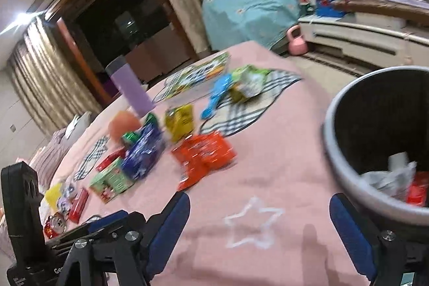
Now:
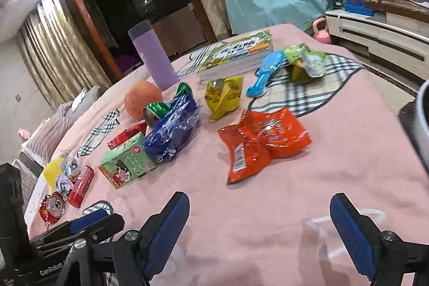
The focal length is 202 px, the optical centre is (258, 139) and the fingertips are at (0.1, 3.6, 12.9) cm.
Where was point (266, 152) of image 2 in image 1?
[203, 166]
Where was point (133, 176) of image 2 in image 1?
[117, 192]
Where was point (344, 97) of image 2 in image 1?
[272, 112]
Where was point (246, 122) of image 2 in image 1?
[186, 144]
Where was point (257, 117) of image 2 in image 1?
[195, 140]
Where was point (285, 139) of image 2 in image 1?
[215, 155]
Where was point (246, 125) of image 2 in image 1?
[186, 147]
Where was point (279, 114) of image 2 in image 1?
[212, 135]
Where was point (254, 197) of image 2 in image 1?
[193, 201]
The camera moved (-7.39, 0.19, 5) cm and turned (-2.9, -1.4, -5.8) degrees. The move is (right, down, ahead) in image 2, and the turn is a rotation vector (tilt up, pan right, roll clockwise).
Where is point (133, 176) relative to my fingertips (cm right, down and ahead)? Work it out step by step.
In image 1: (117, 192)
Lens distortion: too large to triangulate
Estimated depth ≈ 25.1 cm
Right of the camera ≈ -18.2 cm
Down from the camera ≈ 5.4 cm
Offset = (right, down, depth) - fingertips = (-18.2, 5.4, 25.1) - (0.1, 3.6, 12.9) = (-18.3, 1.8, 12.2) cm
Between the fingers? no
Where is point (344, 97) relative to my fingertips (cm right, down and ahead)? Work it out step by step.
In image 1: (272, 112)
Lens distortion: too large to triangulate
Estimated depth ≈ 23.0 cm
Right of the camera ≈ 10.6 cm
Down from the camera ≈ -5.1 cm
Offset = (right, down, depth) - fingertips = (10.6, -5.1, 23.0) - (0.1, 3.6, 12.9) = (10.5, -8.7, 10.1) cm
Between the fingers? no
